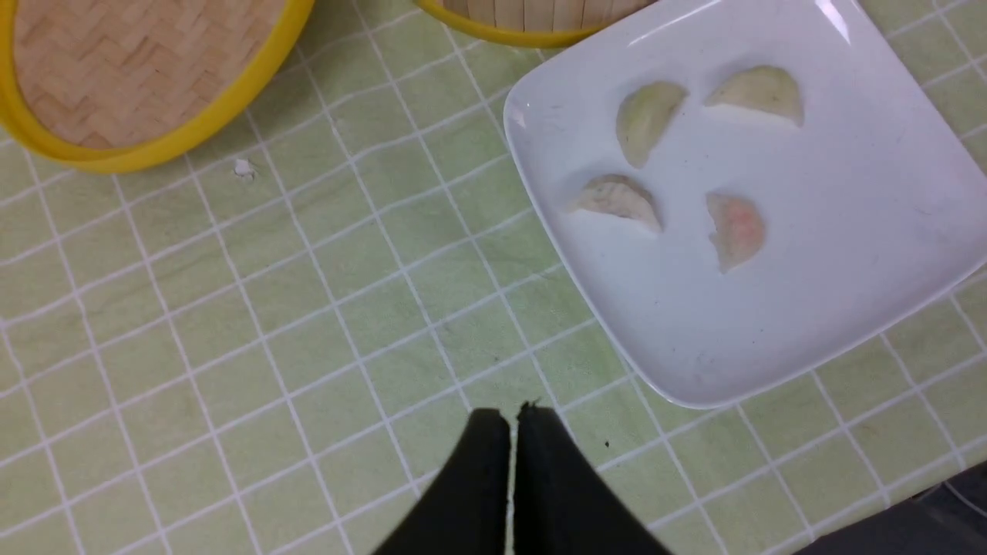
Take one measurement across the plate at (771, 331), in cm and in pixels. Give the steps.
True size ~ 23.6 cm
Edge pixels: (573, 278), (914, 80)
Apparent size = sqrt((914 - 573)**2 + (278 - 80)**2) = 394 px
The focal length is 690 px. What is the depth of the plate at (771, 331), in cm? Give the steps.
Distance from the camera = focal length * true size / apparent size = 690 * 23.6 / 394 = 41.3 cm
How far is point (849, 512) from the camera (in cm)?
38.9
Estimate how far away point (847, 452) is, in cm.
39.5
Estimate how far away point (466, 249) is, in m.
0.428
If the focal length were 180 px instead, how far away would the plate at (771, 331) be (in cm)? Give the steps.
Distance from the camera = focal length * true size / apparent size = 180 * 23.6 / 394 = 10.8 cm
